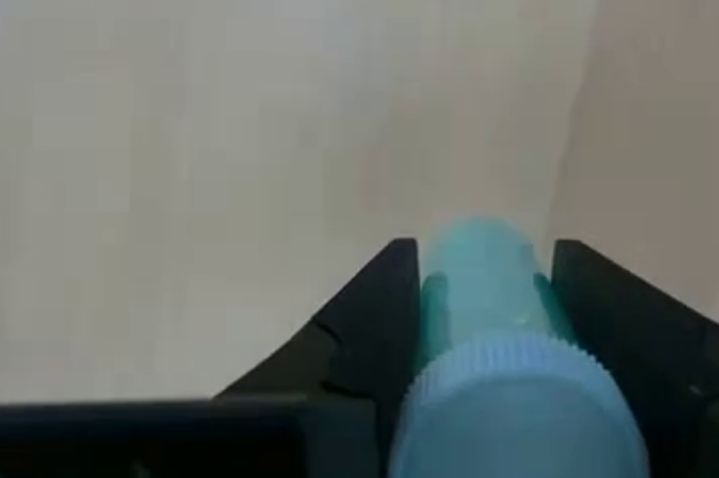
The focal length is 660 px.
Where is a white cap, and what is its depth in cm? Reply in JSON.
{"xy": [516, 440], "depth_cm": 5.4}
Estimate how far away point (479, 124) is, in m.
0.14
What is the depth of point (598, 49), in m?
0.14
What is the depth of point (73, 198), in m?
0.15
